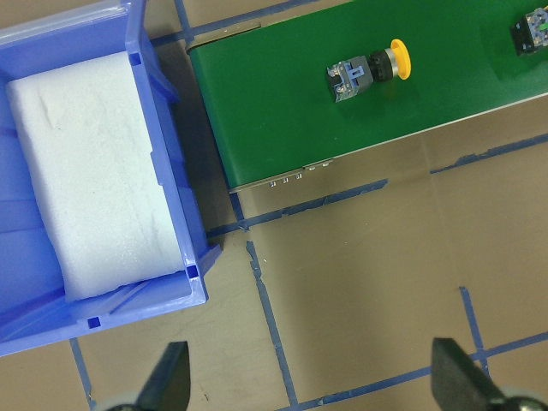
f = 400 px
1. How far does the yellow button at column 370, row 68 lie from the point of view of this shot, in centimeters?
40.8
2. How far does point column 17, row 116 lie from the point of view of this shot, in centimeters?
45.0
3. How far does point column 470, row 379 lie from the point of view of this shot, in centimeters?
11.6
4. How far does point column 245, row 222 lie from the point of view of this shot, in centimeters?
48.6
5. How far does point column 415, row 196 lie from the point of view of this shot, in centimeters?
48.7
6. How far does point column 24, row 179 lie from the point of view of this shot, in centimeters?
44.6
